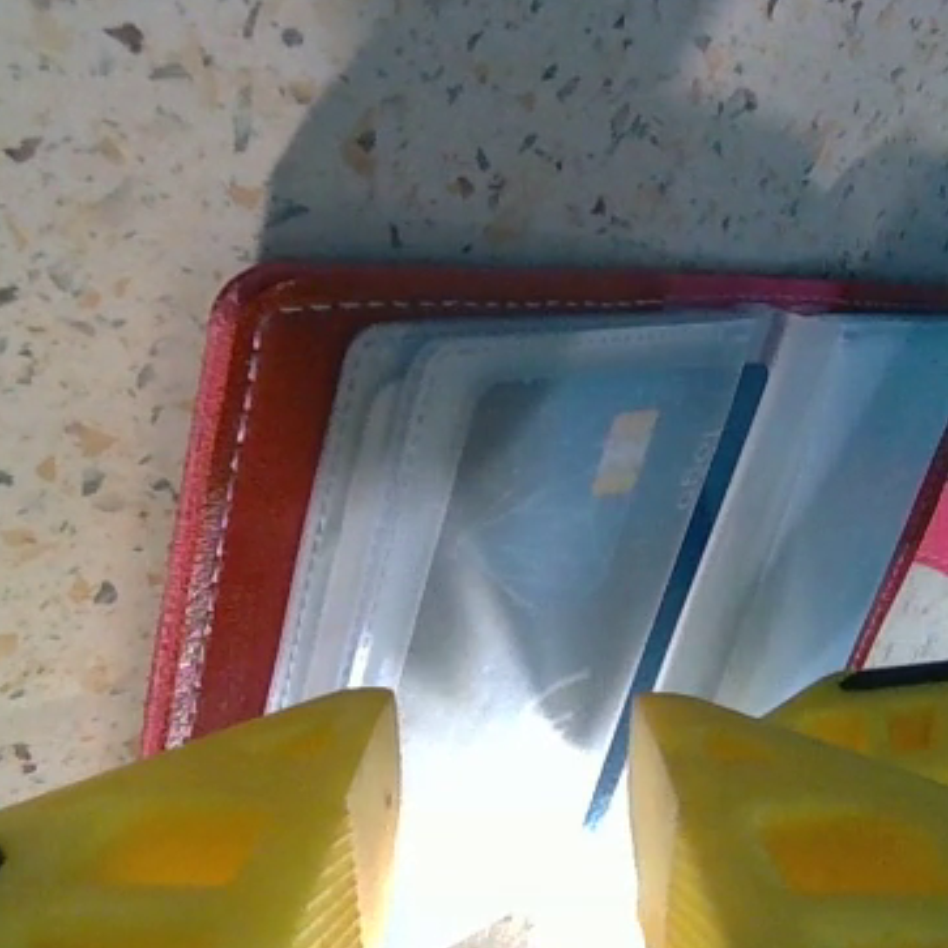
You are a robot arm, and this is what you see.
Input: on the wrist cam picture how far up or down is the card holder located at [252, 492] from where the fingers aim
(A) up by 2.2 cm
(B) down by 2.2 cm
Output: (A) up by 2.2 cm
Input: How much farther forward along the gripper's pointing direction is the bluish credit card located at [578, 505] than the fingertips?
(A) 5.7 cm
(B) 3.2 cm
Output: (B) 3.2 cm
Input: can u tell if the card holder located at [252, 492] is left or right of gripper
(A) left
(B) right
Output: (A) left
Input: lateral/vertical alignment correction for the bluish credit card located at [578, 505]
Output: Right by 0.7 cm; up by 0.5 cm
